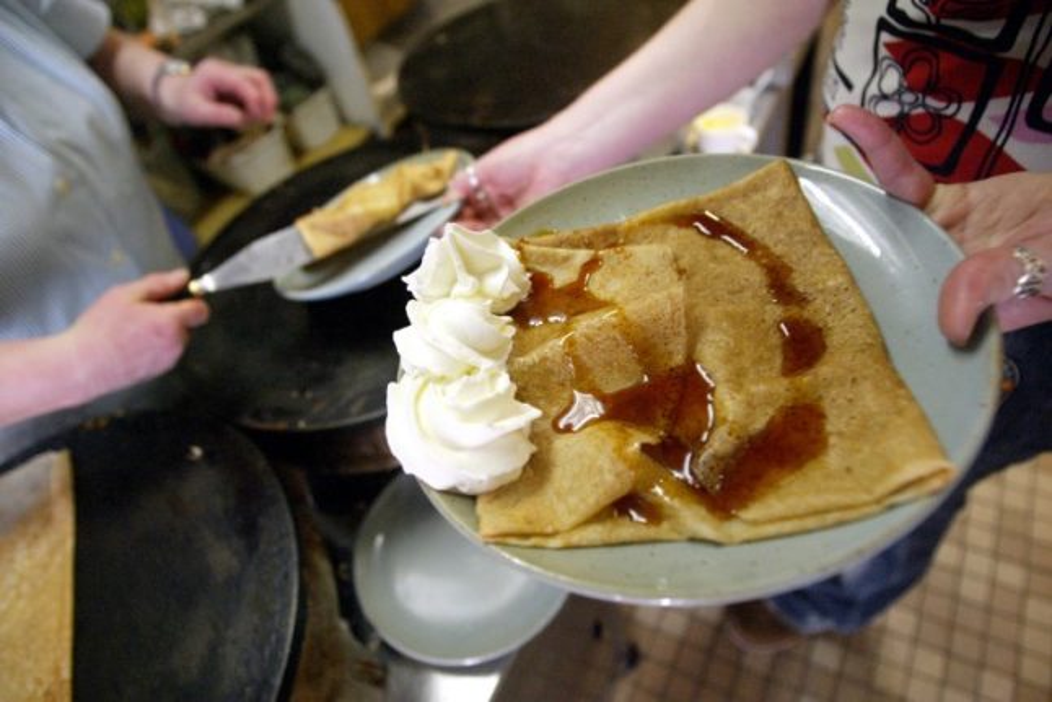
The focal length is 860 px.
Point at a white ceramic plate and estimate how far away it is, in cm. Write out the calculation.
Location: (911, 341)
Opposite edges: (627, 600), (901, 204)
Apparent size = sqrt((901 - 627)**2 + (600 - 204)**2) = 482 px
Real size ~ 21.1 cm
Depth = focal length * real size / apparent size = 860 * 21.1 / 482 = 37.6 cm
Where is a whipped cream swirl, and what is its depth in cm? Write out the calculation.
Location: (460, 368)
Opposite edges: (456, 489), (463, 228)
Apparent size = sqrt((463 - 456)**2 + (489 - 228)**2) = 261 px
Real size ~ 12.1 cm
Depth = focal length * real size / apparent size = 860 * 12.1 / 261 = 39.9 cm
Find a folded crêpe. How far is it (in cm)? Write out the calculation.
Location: (704, 380)
Opposite edges: (518, 390), (896, 373)
Apparent size = sqrt((896 - 518)**2 + (390 - 373)**2) = 378 px
Real size ~ 17.6 cm
Depth = focal length * real size / apparent size = 860 * 17.6 / 378 = 40.0 cm
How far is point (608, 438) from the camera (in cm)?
38.3
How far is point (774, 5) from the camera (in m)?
0.521
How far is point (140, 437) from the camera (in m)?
0.592
